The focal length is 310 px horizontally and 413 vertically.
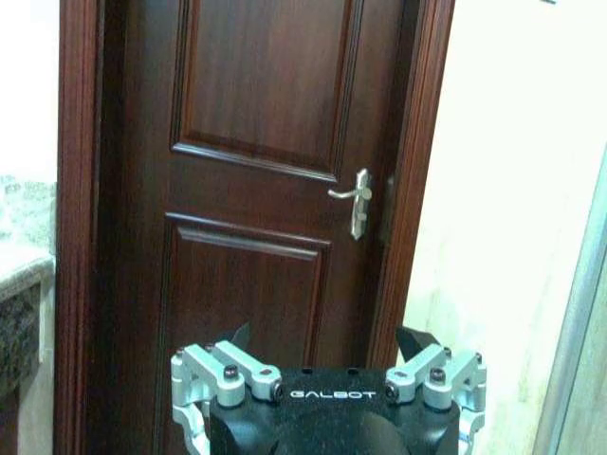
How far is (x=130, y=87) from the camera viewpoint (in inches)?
31.55

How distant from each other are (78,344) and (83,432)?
192mm

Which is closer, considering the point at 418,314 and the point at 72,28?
the point at 72,28

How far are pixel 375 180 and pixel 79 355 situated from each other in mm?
857

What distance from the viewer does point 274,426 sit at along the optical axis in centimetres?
12.8

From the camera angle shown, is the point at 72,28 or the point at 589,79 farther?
the point at 589,79

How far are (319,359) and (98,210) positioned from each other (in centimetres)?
67.8

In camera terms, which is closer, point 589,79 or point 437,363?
point 437,363

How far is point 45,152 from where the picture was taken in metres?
0.728

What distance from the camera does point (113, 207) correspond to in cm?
80.9

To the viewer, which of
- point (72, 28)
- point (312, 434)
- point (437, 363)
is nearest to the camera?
point (312, 434)

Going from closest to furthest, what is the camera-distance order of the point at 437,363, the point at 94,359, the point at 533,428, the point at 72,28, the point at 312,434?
the point at 312,434 → the point at 437,363 → the point at 72,28 → the point at 94,359 → the point at 533,428

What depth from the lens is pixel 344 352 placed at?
98.2 centimetres

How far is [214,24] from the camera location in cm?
81.4

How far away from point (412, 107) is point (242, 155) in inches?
18.05

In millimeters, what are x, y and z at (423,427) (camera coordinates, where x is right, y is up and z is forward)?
(47, -60, 127)

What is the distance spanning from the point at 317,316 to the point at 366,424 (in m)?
0.839

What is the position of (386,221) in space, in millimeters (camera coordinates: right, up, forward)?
(213, 18, 855)

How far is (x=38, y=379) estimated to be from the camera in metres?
0.792

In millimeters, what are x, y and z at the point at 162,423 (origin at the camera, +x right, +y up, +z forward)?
(-450, -446, 953)

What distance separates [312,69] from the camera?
0.858 m

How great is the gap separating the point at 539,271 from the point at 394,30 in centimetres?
67.1

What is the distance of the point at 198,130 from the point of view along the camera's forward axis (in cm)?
84.2
